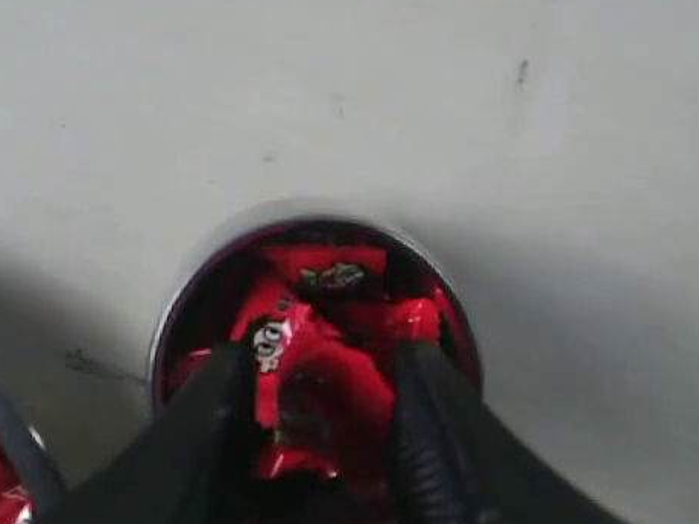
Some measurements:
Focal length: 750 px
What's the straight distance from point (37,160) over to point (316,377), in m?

0.120m

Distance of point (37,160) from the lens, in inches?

8.5in

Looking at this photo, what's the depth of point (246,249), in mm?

150mm

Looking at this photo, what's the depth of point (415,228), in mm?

229mm

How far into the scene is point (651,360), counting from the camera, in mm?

241mm

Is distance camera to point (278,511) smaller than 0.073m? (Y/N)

N

